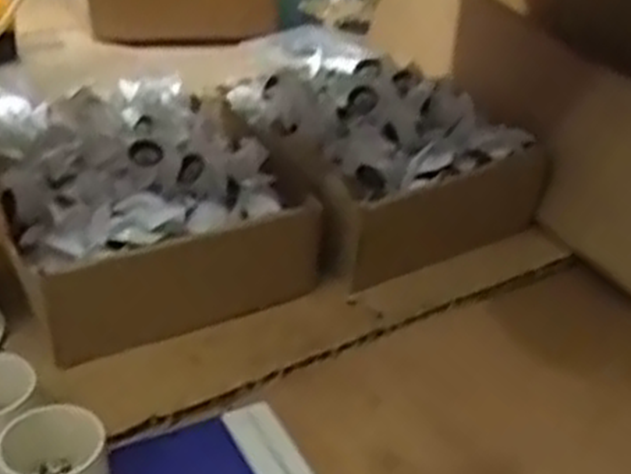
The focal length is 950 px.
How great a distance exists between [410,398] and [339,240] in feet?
0.386

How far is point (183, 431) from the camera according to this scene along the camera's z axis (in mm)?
542

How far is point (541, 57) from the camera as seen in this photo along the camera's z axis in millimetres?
728

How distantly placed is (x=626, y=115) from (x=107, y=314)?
15.33 inches

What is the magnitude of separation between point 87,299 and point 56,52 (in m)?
0.441

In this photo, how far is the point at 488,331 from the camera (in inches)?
23.97

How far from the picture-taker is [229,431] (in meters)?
0.541

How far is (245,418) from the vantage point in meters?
0.548

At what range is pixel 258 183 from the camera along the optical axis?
0.647 meters

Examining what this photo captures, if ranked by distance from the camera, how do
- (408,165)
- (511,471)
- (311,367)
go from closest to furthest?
(511,471)
(311,367)
(408,165)

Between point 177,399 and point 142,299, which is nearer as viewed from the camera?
point 177,399

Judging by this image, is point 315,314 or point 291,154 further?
point 291,154

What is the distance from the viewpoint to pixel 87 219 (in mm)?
565

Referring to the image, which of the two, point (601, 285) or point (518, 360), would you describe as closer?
point (518, 360)

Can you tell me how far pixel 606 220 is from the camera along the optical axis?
749 mm

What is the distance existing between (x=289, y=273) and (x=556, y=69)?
0.266 metres

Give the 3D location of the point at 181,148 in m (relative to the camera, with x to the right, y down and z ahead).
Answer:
(-0.086, -0.057, 0.618)

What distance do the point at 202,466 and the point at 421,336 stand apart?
0.171m

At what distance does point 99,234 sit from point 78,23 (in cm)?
55.1

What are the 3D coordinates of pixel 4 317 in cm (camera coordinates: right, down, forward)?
(-19.2, 5.0, 58.9)

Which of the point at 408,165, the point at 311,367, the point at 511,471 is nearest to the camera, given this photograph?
the point at 511,471

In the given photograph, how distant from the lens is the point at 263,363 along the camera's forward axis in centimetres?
57.7

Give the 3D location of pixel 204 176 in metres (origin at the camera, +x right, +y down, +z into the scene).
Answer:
(-0.071, -0.039, 0.612)
